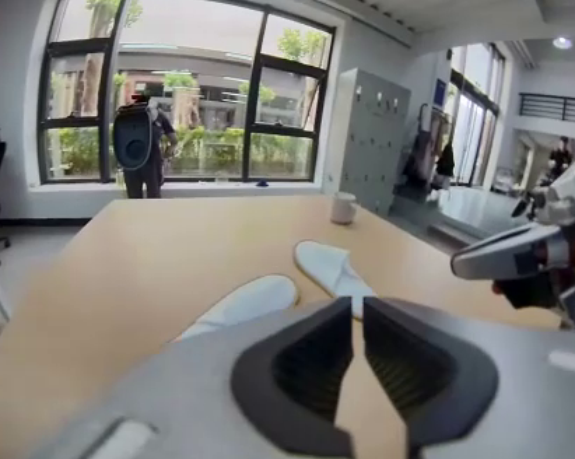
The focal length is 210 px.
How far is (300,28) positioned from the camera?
1.833 metres

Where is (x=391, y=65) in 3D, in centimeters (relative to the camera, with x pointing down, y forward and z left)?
(-217.0, 200.5, -126.4)

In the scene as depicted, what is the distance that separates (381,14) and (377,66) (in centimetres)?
68.5

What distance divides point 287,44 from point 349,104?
109.6 cm

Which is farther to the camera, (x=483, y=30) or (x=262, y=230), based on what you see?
(x=483, y=30)

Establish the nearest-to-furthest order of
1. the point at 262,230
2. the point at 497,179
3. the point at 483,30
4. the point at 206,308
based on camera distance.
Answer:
the point at 206,308, the point at 262,230, the point at 483,30, the point at 497,179

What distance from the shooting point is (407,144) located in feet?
8.410

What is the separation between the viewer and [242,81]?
2043 mm

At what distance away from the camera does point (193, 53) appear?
1773mm

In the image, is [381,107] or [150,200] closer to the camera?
[150,200]

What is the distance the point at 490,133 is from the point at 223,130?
5.528 metres

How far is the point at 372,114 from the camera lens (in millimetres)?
1891

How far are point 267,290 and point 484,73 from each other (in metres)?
5.700

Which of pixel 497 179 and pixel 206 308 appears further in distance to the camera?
pixel 497 179

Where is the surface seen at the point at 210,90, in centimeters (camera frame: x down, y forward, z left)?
(-145.4, 201.1, 91.5)

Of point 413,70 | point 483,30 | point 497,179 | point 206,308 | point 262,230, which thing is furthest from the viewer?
point 497,179

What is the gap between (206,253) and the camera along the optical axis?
49.1 centimetres

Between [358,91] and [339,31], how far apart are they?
98.6 cm

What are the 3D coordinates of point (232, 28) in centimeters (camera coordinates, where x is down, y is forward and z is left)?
(-210.3, 171.5, 74.3)

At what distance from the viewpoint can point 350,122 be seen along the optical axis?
1883 mm

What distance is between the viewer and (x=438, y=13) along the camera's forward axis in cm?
118.1

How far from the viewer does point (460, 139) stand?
316.9cm

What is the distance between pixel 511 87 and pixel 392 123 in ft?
13.331
